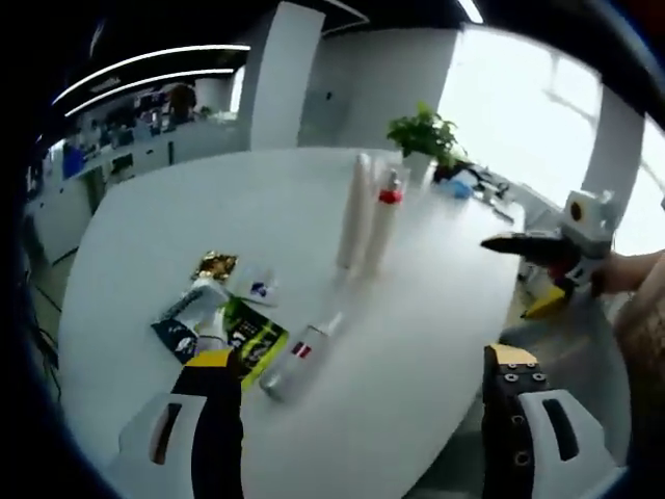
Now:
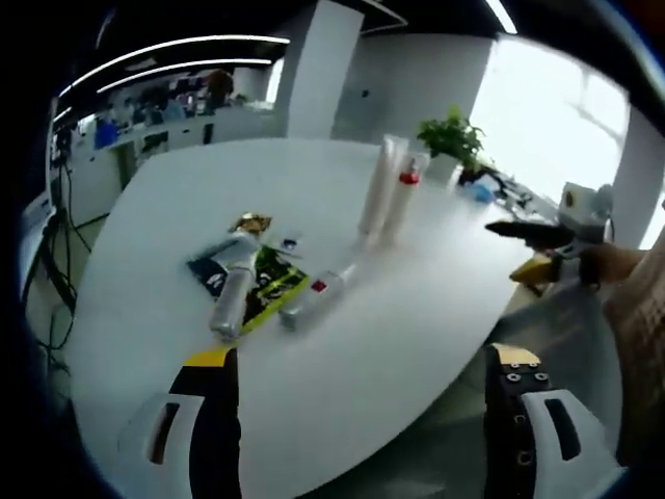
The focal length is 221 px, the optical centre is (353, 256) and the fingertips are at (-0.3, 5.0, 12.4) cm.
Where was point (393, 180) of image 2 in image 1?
[372, 202]
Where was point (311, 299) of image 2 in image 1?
[293, 366]
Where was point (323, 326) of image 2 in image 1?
[314, 390]
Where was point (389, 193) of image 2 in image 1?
[368, 219]
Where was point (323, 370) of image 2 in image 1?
[323, 441]
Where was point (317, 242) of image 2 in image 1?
[291, 282]
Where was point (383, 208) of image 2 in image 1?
[364, 236]
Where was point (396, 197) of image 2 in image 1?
[377, 221]
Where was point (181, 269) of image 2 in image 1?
[147, 333]
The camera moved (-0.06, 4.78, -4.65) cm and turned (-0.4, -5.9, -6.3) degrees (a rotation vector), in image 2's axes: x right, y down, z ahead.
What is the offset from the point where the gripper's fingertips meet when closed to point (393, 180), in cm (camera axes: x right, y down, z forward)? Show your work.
In image 1: (372, 202)
Lens distortion: too large to triangulate
Depth ≈ 30.6 cm
Right of the camera ≈ 5.8 cm
Down from the camera ≈ -11.1 cm
From the fingertips = (right, down, depth) - fingertips = (5.8, -11.1, 30.6) - (-0.3, 5.0, 12.4) = (6.1, -16.1, 18.2) cm
If I closed now, would that point be between the fingertips? no
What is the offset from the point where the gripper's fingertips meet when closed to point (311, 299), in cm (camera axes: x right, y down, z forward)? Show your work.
In image 1: (293, 366)
Lens distortion: too large to triangulate
Depth ≈ 22.9 cm
Right of the camera ≈ -4.5 cm
Down from the camera ≈ 4.7 cm
From the fingertips = (right, down, depth) - fingertips = (-4.5, 4.7, 22.9) - (-0.3, 5.0, 12.4) = (-4.2, -0.3, 10.5) cm
If I closed now, would that point be between the fingertips? no
